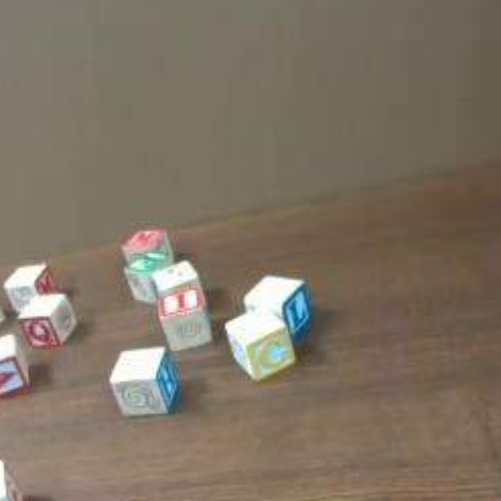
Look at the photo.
**If the goal is to get the pale red-edged cube near [45, 317] farther from the photo's vertical midline, should I tap its right or left side? Format: JSON**
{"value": "right"}

**With the gripper at the image centre, which of its sides is less likely to bump the pale red-edged cube near [45, 317], left or right? Format: JSON**
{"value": "right"}

